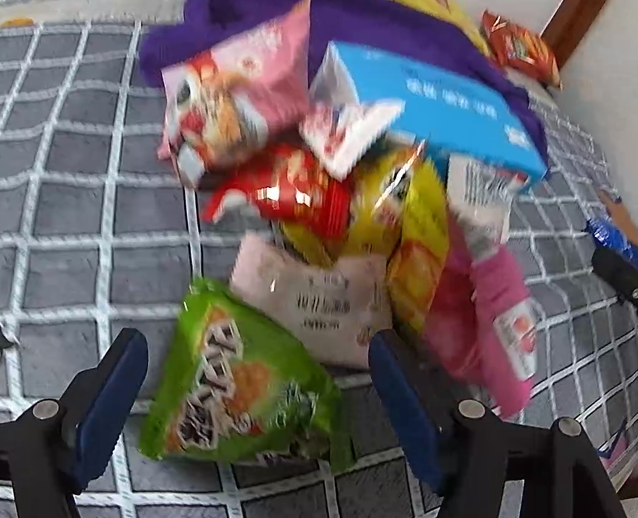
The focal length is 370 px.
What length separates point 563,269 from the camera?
0.881 ft

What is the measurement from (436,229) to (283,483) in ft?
0.390

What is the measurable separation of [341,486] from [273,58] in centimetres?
18.5

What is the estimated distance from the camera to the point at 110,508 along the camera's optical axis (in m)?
0.101

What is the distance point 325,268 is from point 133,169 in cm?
11.4

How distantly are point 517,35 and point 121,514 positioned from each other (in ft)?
2.506

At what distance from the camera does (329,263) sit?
17.5 cm

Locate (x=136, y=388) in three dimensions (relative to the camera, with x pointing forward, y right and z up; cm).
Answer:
(9.2, -5.0, -3.8)

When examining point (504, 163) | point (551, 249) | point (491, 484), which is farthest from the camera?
point (551, 249)

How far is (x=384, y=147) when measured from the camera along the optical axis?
17.8cm

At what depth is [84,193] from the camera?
0.158 m

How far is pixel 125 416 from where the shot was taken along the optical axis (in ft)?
0.269

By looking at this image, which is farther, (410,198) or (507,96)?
(507,96)

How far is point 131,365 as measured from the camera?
9.0 cm

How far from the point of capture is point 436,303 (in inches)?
5.67

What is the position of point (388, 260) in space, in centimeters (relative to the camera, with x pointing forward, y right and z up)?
(17.2, 3.2, -0.1)

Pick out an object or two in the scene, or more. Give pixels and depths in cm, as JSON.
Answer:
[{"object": "green snack bag", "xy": [240, 387], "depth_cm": 11.3}, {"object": "red bag", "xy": [289, 193], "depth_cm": 16.4}, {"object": "yellow bag", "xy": [410, 242], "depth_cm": 15.4}]

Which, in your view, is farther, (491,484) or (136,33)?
(136,33)
